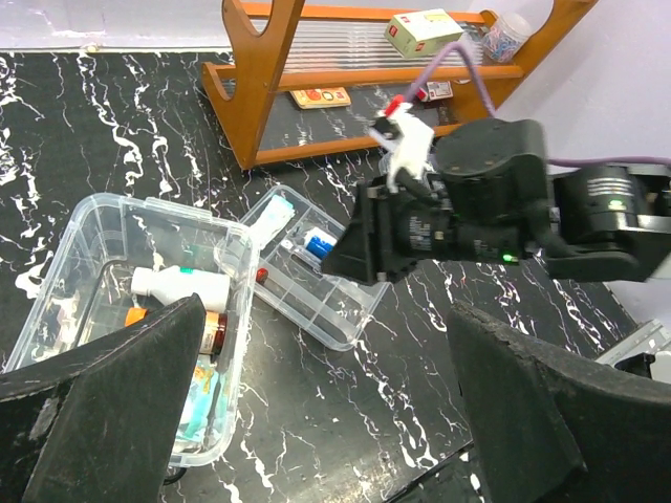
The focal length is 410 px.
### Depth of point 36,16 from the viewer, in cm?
55.4

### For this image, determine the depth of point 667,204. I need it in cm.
27.3

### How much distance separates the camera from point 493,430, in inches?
4.2

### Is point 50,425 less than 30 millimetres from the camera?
No

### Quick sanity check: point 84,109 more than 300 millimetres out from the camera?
Yes

